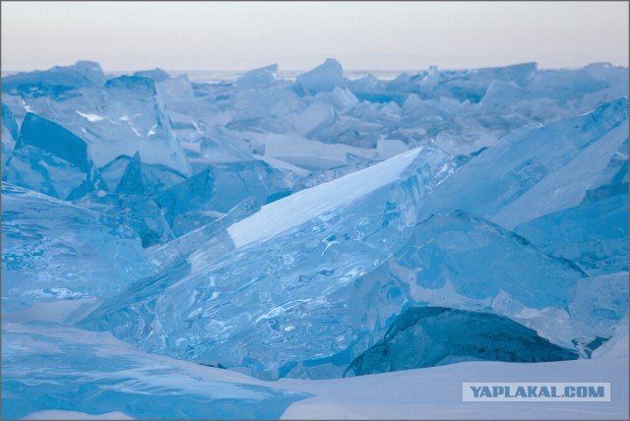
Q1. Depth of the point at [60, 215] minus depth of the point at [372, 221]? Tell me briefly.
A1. 0.56 m.

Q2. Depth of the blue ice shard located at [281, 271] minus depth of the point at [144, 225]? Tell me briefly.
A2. -1.20 m.

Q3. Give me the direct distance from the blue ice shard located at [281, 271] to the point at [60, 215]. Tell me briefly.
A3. Best guess: 1.04 m.

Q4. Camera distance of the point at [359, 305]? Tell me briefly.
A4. Roughly 3.64 m.

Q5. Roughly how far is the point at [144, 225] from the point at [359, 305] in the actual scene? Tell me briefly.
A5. roughly 1.44 m

